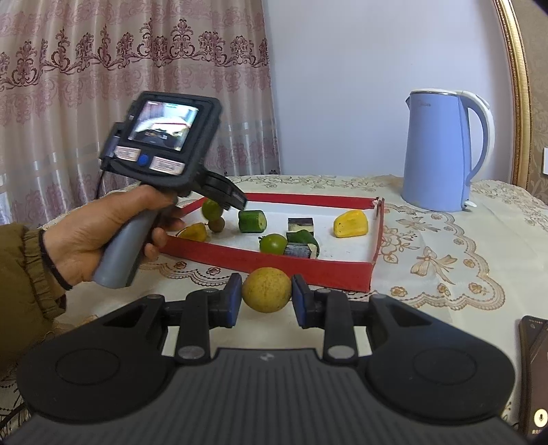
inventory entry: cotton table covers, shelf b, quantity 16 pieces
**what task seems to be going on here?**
picking up or sorting produce

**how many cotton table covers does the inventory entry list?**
the entry lists 16 pieces.

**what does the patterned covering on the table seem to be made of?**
fabric

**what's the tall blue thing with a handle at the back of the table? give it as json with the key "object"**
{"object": "pitcher"}

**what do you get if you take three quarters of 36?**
twenty-seven

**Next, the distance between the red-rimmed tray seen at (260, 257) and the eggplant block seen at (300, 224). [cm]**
8.5

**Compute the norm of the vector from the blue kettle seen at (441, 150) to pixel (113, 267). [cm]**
51.5

